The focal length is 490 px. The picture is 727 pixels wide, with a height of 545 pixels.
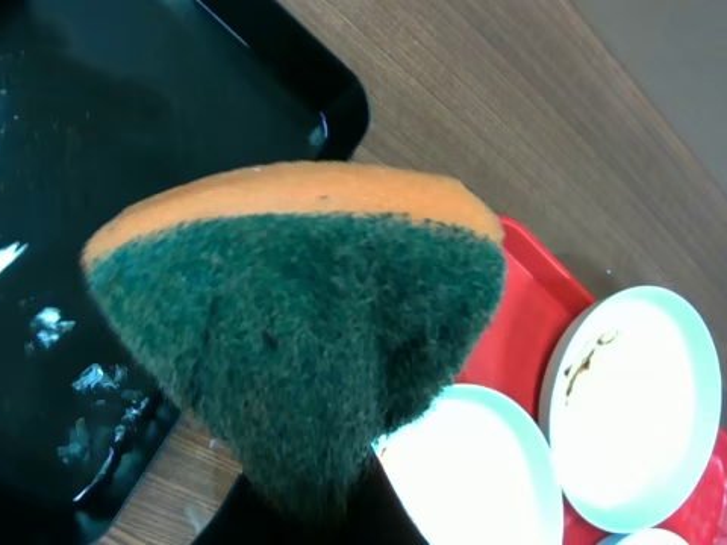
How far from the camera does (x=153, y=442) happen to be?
0.22 meters

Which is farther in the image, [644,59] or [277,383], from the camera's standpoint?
[644,59]

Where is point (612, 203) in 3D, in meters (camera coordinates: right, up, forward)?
(0.212, 0.059, 0.441)

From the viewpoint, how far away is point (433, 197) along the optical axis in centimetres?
6.4

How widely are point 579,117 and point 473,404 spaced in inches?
10.33

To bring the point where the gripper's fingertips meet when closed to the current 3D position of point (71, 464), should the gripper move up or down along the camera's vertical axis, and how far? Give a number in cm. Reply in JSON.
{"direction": "down", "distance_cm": 5.6}

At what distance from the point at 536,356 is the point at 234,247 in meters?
0.35

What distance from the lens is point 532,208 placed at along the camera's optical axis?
0.39 m

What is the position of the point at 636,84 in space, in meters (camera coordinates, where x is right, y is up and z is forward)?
(0.249, 0.173, 0.474)

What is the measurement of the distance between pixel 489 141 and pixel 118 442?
315 millimetres

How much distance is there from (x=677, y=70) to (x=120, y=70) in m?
0.46

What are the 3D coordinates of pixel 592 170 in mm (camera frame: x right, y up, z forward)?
(191, 86, 432)

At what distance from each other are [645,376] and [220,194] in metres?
0.44

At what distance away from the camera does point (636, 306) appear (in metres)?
0.39

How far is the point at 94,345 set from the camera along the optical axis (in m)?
0.23

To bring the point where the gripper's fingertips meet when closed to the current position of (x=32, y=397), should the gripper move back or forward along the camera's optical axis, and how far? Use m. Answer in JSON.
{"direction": "forward", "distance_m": 0.117}

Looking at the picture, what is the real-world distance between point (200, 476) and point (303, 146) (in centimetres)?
19.3

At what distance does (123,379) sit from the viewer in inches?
9.13

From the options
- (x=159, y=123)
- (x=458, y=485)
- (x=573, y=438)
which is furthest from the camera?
(x=573, y=438)

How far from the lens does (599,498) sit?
1.267ft

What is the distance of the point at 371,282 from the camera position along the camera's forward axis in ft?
0.20

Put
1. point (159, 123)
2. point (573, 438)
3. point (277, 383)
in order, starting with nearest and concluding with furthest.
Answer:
point (277, 383) < point (159, 123) < point (573, 438)

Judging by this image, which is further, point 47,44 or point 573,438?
point 573,438

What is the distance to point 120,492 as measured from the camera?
21.1 cm

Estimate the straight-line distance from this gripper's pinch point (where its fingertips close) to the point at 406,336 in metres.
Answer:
0.04

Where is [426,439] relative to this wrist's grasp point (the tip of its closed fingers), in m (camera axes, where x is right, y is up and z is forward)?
(0.049, -0.072, 0.222)

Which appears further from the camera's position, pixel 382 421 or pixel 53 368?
pixel 53 368
